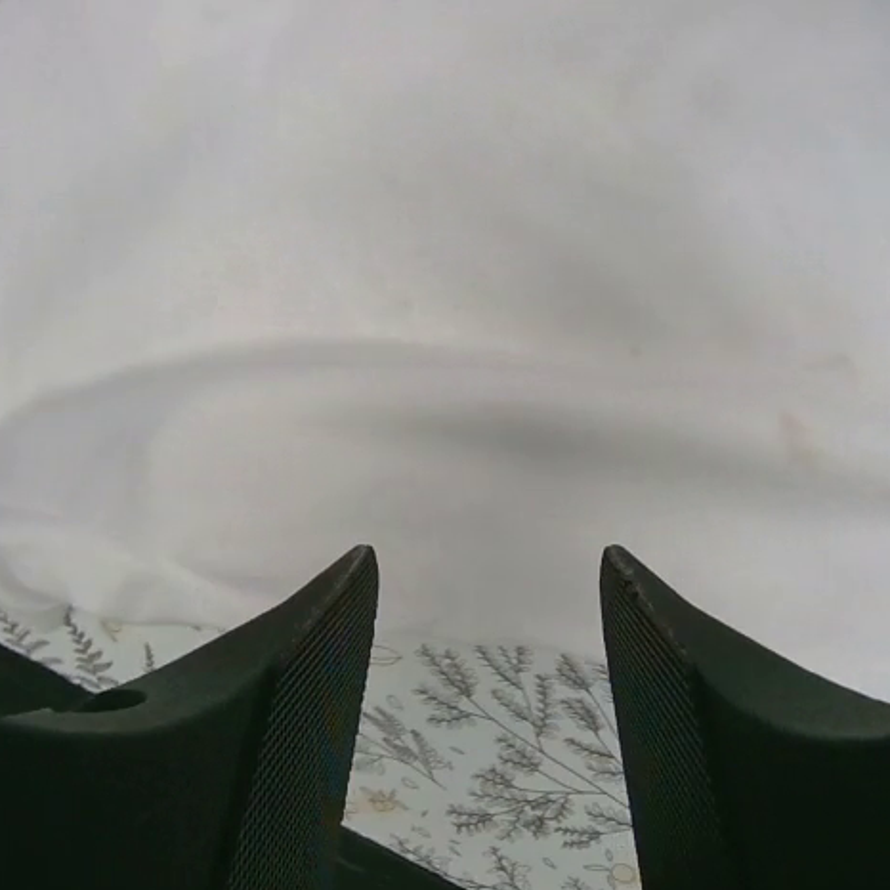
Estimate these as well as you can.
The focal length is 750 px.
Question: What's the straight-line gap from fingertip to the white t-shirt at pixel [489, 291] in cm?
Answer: 10.0 cm

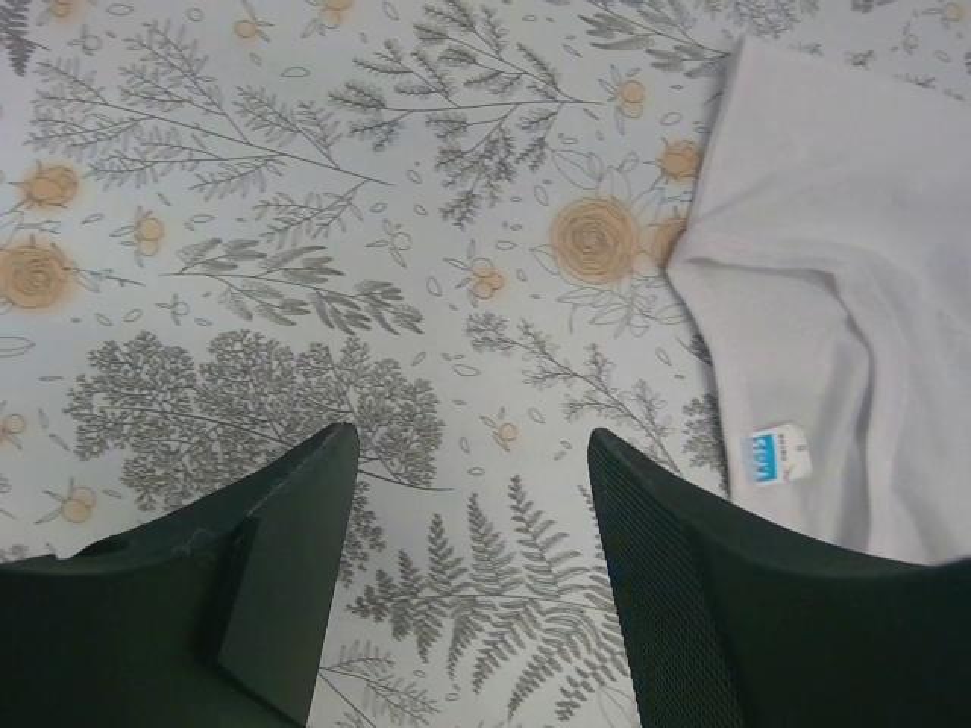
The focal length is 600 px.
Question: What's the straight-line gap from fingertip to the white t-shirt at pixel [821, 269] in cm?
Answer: 21.0 cm

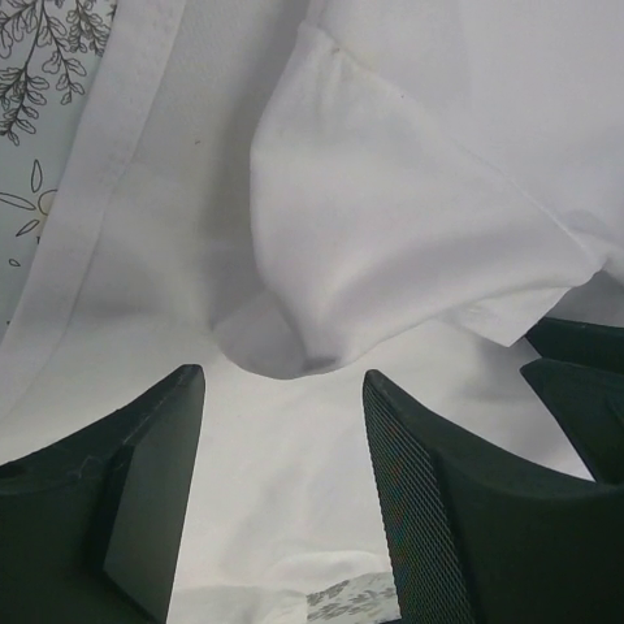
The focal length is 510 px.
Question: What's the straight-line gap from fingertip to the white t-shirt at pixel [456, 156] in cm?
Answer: 9.6 cm

